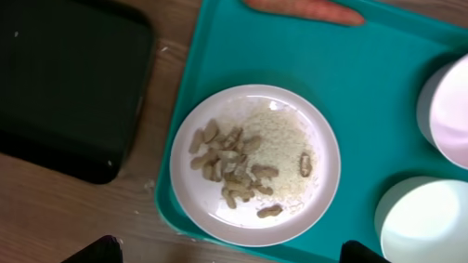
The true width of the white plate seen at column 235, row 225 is 18.7 cm.
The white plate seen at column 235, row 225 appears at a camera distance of 36.4 cm.
